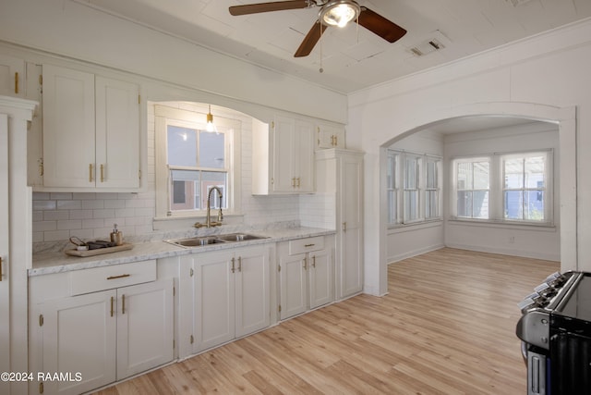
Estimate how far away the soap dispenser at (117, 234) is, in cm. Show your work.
Edges: (115, 223), (116, 245)
Physical size ≈ 19.2 cm
Size in pixels = √((116 - 115)² + (245 - 223)²) = 22 px
Focal length ≈ 300 px
Distance from the camera = focal length × physical size / size in pixels = 300 × 19.2 / 22 = 261.8 cm
